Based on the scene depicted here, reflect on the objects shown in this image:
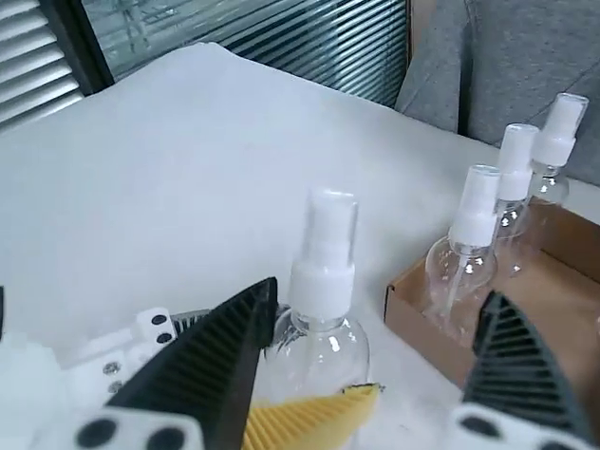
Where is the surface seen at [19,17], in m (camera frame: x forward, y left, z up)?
(0.587, 0.382, 0.283)

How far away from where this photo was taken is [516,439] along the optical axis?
0.07 metres

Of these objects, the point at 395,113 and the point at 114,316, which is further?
the point at 395,113

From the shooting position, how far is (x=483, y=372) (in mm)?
89

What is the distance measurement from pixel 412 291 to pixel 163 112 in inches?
17.30

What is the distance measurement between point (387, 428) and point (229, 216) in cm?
25.5

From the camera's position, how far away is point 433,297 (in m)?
0.31

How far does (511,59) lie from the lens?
454 millimetres

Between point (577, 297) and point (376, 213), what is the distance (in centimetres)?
19.6

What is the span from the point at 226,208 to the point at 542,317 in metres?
0.32

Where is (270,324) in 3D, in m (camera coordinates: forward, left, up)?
(0.127, 0.009, -0.029)

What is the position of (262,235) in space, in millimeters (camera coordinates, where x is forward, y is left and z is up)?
(432, 38, -11)

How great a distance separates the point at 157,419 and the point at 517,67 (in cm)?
50.1

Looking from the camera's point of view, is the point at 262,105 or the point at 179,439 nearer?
the point at 179,439

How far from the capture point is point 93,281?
40.8cm

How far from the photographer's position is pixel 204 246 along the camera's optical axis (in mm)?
428

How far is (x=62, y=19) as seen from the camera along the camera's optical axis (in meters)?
0.60

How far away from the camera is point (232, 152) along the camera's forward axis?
0.53m

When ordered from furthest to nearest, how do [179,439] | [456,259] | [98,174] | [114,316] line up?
1. [98,174]
2. [114,316]
3. [456,259]
4. [179,439]

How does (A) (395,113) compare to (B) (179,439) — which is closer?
(B) (179,439)

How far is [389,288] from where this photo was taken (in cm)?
32.5

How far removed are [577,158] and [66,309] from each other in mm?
539

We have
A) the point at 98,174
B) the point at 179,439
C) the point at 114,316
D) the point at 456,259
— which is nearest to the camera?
the point at 179,439
